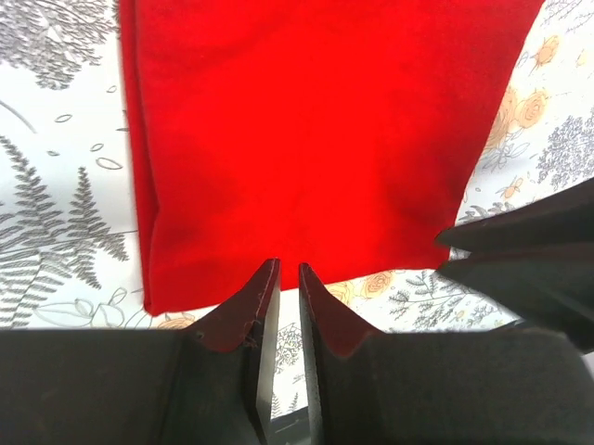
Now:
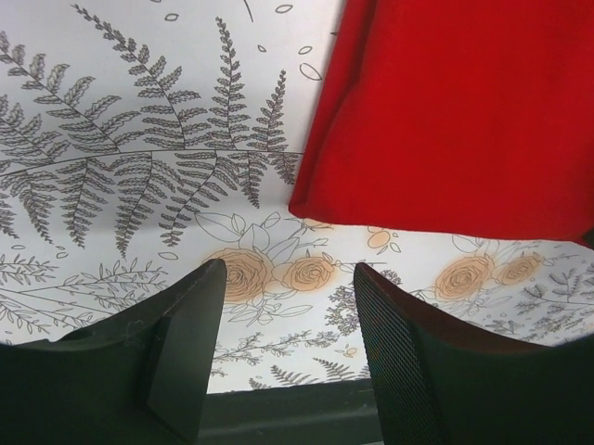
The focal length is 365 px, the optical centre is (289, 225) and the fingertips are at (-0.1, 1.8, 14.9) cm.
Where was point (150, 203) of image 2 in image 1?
out of view
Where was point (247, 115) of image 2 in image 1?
[58, 211]
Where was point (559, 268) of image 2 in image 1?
[411, 273]
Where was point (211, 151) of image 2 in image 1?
[31, 249]
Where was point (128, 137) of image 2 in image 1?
out of view
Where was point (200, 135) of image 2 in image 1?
[14, 238]
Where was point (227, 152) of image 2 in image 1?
[49, 246]
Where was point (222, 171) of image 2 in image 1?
[49, 264]
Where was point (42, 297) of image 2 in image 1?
out of view
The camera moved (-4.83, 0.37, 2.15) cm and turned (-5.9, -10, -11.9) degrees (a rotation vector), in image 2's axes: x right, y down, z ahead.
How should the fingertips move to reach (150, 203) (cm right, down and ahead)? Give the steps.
Match in image 1: out of view, so can't triangulate
Estimated depth ≈ 15.7 cm
Right of the camera = (x − centre x) × depth ÷ focal length = (150 − 289) × 15.7 ÷ 365 = -6.0 cm
Down from the camera = (y − centre y) × depth ÷ focal length = (203 − 225) × 15.7 ÷ 365 = -0.9 cm
From the fingertips = (right, down, depth) − fingertips = (-6.0, -0.9, 15.7) − (-0.1, 1.8, 14.9) = (-5.9, -2.7, 0.8) cm
Would the fingertips close on that exact spot? no
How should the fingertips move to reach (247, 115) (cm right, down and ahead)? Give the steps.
Match in image 1: (58, 211)
Lens distortion: small
Without the rotation = (58, 211) rotated by (5.9, 10, 11.9) degrees = (147, 138)
Disparity in x = 147 − 247 = -100 px
Pixels from centre = 147 − 289 = -142 px
Depth = (focal length × move right − pixels from centre × move ahead) ÷ disparity = (365 × (-4.83) − (-142) × 2.15) ÷ (-100) = (-1762.95 − (-305.3)) ÷ (-100) = -1457.65 ÷ (-100) = 14.6 cm
Right of the camera = (x − centre x) × depth ÷ focal length = (247 − 289) × 14.6 ÷ 365 = -1.7 cm
Down from the camera = (y − centre y) × depth ÷ focal length = (115 − 225) × 14.6 ÷ 365 = -4.4 cm
From the fingertips = (right, down, depth) − fingertips = (-1.7, -4.4, 14.6) − (-0.1, 1.8, 14.9) = (-1.6, -6.2, -0.3) cm
Would the fingertips close on that exact spot? no
